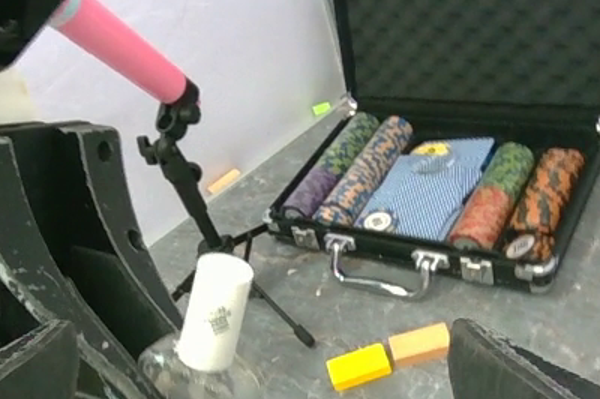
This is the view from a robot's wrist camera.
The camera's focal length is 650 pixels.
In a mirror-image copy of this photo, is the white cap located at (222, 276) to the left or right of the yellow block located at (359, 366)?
Right
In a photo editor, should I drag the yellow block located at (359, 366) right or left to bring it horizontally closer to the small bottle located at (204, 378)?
Left
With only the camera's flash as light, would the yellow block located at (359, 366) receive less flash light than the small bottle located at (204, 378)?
Yes
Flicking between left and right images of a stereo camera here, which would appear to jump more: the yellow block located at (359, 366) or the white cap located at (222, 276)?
The white cap
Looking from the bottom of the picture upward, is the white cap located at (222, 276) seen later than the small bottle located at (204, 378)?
Yes
